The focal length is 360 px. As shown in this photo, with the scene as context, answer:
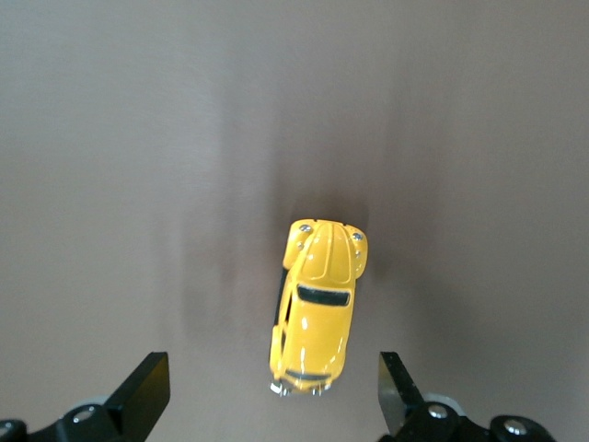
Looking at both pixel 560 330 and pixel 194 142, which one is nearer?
pixel 194 142

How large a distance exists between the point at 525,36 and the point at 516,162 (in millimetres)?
73

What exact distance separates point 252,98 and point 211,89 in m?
0.024

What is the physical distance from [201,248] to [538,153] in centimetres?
21.8

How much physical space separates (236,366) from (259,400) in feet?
0.093

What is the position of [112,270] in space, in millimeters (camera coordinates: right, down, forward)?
(-115, 28, 221)

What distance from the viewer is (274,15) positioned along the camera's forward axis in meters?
0.201

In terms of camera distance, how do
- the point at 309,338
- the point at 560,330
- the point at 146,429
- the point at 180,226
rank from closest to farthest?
the point at 146,429 < the point at 309,338 < the point at 180,226 < the point at 560,330

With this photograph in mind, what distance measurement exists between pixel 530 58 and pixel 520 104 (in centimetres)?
2.7

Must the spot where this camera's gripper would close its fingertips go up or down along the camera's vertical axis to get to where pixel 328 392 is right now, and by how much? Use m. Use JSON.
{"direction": "down", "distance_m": 0.051}

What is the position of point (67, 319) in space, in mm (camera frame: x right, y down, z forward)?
(-146, 60, 224)

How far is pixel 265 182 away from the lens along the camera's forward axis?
216mm

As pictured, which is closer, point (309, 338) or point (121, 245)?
point (309, 338)

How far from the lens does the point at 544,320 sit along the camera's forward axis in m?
0.238

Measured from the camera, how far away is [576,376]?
0.246m

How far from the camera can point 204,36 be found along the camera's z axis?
20.1 cm

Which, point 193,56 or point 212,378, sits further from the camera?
point 212,378

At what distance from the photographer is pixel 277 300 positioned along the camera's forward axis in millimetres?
228

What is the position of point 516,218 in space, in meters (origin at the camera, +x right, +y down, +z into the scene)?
(0.140, -0.004, 0.226)

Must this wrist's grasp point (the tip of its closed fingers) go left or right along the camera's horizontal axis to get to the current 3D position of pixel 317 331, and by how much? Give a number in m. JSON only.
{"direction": "right", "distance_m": 0.021}

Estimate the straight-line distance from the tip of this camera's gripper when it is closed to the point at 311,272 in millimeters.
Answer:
50

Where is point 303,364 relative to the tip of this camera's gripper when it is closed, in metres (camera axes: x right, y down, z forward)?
(0.014, 0.014, 0.031)

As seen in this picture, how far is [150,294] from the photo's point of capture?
0.734 ft

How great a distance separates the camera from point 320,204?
22.0cm

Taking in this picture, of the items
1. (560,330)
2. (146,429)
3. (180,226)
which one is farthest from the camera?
(560,330)

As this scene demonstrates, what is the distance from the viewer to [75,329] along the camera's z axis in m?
0.226

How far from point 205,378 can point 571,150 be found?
274mm
